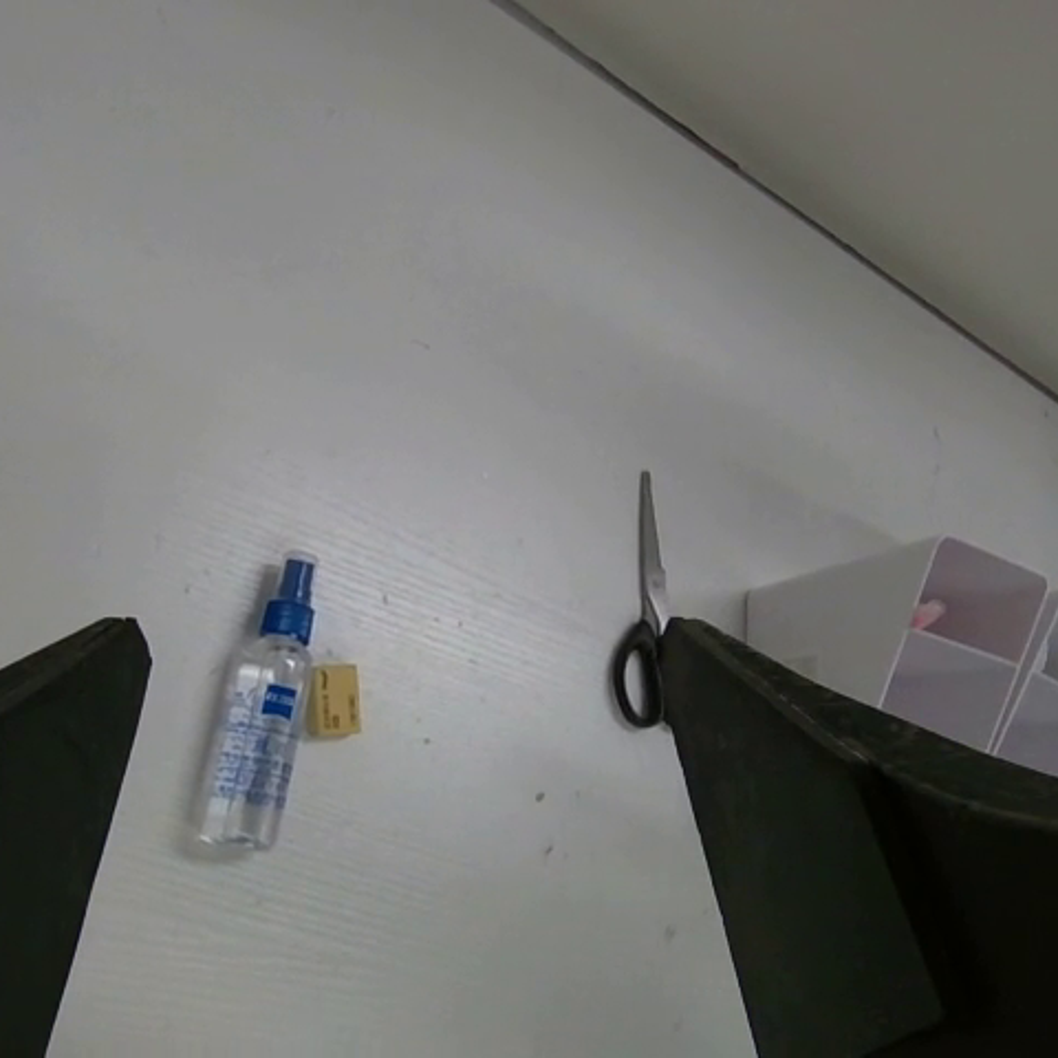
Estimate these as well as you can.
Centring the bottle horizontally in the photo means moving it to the right.
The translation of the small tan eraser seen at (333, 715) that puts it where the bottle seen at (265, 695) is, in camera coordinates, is 25 mm left, 14 mm up and 30 mm back.
